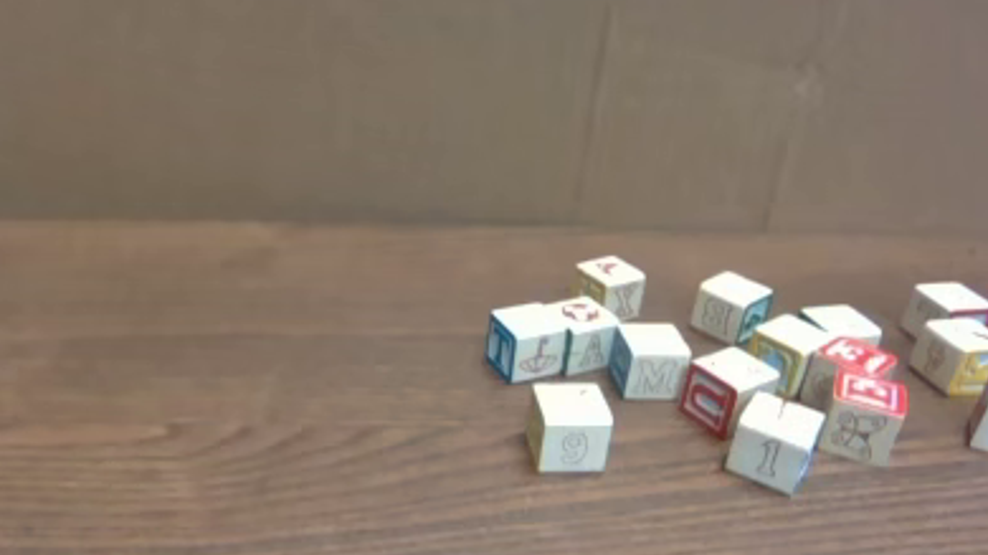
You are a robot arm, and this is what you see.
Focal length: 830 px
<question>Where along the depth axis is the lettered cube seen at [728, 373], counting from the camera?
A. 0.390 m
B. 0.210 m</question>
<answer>A</answer>
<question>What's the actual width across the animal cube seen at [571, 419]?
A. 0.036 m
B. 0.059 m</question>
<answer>A</answer>
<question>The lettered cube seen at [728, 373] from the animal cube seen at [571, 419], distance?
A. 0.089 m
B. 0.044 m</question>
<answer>A</answer>
